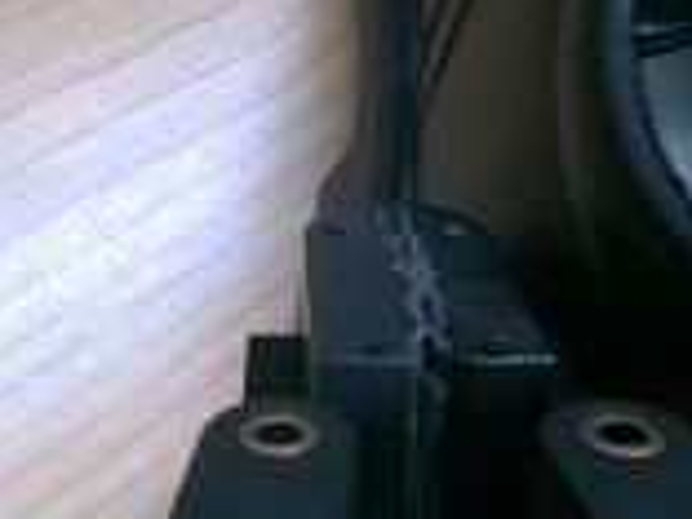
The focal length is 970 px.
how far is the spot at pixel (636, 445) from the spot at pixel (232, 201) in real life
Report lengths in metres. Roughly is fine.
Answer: 0.10 metres
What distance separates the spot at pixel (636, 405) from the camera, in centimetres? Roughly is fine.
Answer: 8 centimetres
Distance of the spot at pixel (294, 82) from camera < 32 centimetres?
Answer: yes
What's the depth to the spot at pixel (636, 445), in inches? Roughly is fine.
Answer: 3 inches
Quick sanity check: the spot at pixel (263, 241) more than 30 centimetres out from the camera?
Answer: no
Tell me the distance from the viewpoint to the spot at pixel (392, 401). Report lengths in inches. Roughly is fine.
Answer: 3 inches
